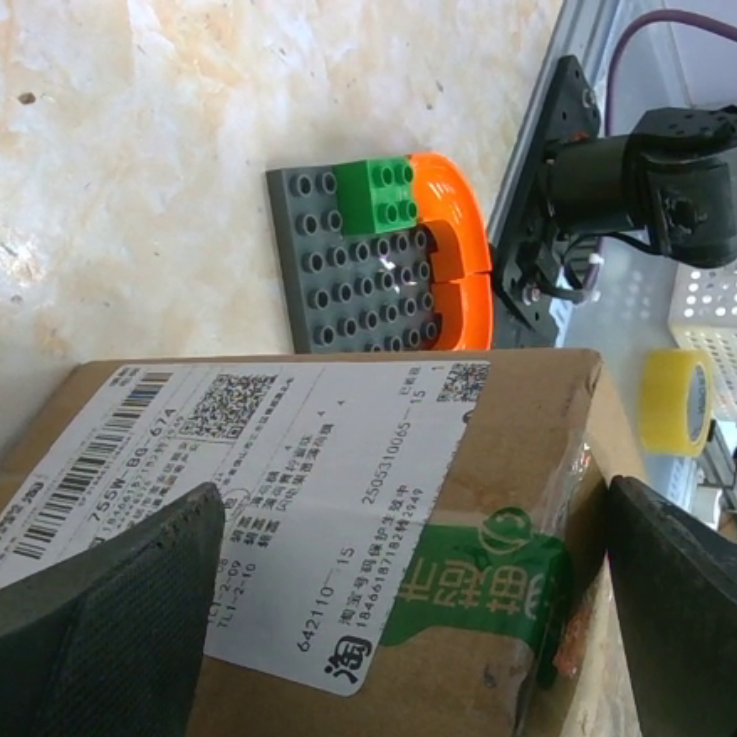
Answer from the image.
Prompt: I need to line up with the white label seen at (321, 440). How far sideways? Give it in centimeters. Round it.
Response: left by 2

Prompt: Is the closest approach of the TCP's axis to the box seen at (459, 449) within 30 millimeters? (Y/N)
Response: Y

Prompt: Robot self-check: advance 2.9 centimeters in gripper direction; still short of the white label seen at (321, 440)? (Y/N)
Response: N

